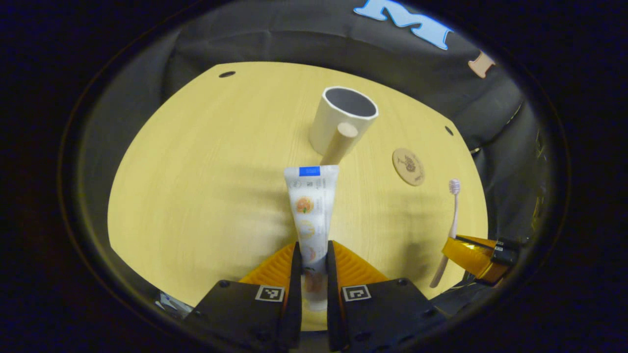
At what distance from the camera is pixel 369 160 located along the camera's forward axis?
0.285 m

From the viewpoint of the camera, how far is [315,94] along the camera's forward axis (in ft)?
1.149

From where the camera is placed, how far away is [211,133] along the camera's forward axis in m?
0.246

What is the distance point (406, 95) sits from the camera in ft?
1.723

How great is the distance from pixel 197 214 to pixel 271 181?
130 millimetres

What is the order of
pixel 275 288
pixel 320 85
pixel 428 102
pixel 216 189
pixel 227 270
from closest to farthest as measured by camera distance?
pixel 275 288
pixel 227 270
pixel 216 189
pixel 320 85
pixel 428 102

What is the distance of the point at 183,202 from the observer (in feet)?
0.596

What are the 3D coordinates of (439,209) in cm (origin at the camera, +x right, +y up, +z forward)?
(29.9, -7.8, 27.9)

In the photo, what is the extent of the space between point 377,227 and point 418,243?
11.1 cm

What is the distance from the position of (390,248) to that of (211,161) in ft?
1.117

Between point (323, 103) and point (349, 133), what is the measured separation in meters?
0.073

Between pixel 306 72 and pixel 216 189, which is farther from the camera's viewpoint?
pixel 306 72

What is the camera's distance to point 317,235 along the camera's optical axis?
12.2 centimetres

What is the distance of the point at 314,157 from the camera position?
0.263m

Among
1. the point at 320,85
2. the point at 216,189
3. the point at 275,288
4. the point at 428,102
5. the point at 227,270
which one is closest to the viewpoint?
the point at 275,288

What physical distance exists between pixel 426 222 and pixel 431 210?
40 mm

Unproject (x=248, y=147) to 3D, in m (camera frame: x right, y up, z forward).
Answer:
(-0.112, 0.063, 0.248)

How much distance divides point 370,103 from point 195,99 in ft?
1.434

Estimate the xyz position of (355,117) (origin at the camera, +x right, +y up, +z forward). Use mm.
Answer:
(53, 91, 180)

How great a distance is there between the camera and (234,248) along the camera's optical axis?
0.171 m

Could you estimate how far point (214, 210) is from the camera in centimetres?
18.9

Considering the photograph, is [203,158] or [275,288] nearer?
[275,288]
